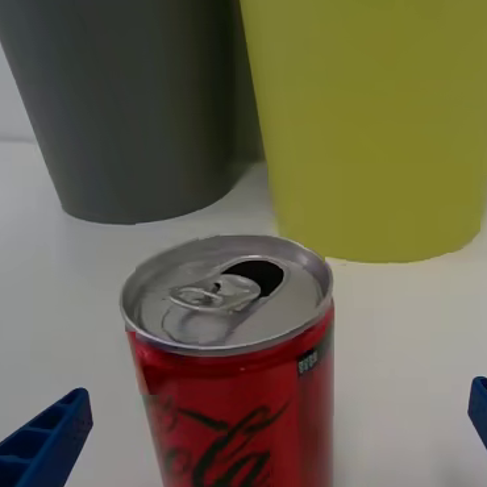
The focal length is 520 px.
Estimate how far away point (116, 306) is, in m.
0.308
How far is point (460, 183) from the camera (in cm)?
31.7
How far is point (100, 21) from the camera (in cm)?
32.9
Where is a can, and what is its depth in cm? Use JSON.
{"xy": [234, 420], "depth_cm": 11.4}
